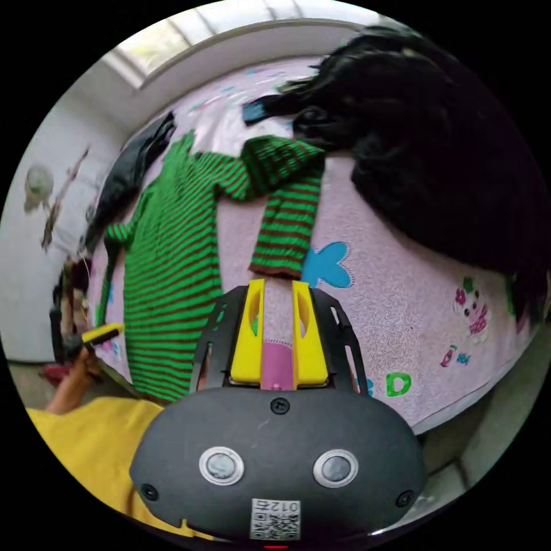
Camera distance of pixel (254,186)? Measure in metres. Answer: Its depth is about 0.242m.
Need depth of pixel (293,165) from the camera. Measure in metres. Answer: About 0.227m.
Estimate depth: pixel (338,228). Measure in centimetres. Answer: Roughly 22.4cm from the viewpoint.
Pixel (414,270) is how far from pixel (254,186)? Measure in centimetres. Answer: Estimated: 28.6cm.
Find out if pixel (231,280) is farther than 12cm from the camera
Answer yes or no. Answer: Yes.
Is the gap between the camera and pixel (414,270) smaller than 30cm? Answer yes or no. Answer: Yes.
